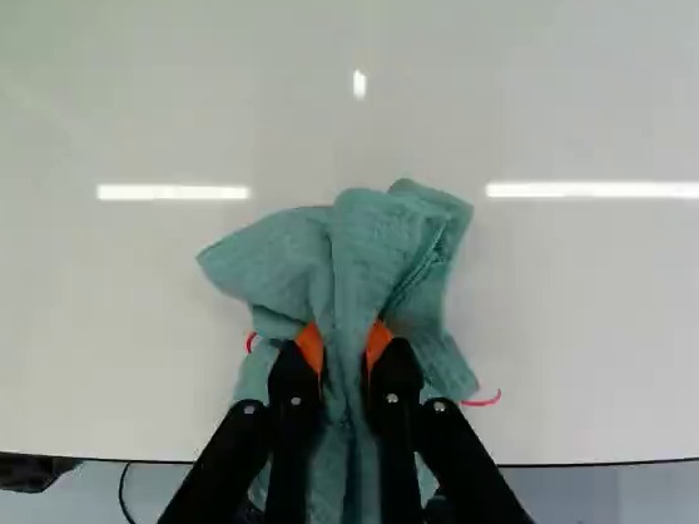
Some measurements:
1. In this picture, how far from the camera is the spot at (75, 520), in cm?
It's 88.5 cm away.
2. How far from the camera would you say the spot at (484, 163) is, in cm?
21.8 cm or so.
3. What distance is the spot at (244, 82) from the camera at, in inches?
That's 9.2 in.
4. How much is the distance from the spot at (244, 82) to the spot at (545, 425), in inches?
About 12.6 in.
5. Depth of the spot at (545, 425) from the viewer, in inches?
Roughly 7.3 in from the viewpoint.
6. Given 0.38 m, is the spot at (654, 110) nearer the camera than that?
yes
